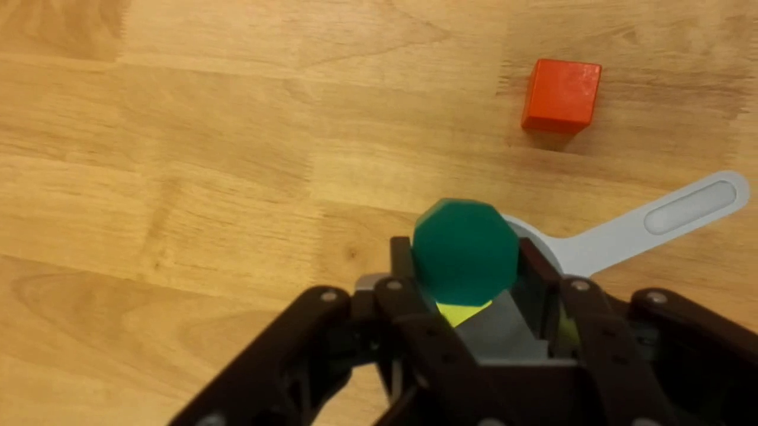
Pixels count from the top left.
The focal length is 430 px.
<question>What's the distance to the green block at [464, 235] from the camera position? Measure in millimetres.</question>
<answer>Roughly 154 mm.</answer>
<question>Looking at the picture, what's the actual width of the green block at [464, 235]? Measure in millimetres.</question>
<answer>Roughly 37 mm.</answer>
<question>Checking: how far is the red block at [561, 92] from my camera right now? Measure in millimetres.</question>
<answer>Around 230 mm.</answer>
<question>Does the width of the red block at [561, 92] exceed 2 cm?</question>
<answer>Yes.</answer>
